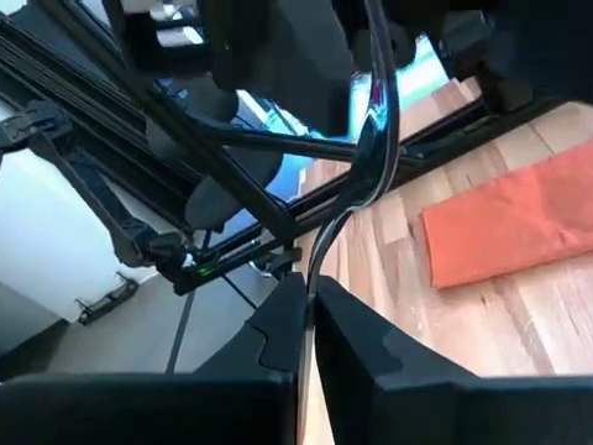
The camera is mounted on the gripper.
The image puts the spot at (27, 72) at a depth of 231.0 cm.
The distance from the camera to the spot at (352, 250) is 55.6 cm.
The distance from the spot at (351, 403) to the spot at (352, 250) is 48.9 cm.
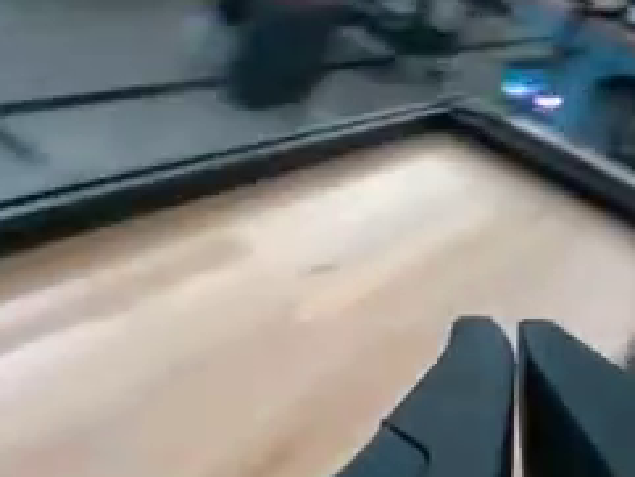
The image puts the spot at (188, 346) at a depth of 39.6 cm.
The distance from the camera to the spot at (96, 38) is 327.7 cm.
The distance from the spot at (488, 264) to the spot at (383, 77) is 353.8 cm.
